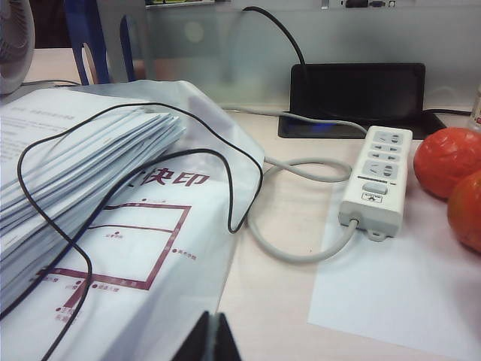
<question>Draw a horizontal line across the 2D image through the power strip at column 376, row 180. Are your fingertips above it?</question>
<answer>no</answer>
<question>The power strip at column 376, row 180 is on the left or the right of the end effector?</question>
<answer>right</answer>
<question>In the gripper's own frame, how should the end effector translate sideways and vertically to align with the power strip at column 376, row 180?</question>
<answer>right 141 mm, down 92 mm</answer>
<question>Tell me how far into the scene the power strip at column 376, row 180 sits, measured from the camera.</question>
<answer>354 mm</answer>
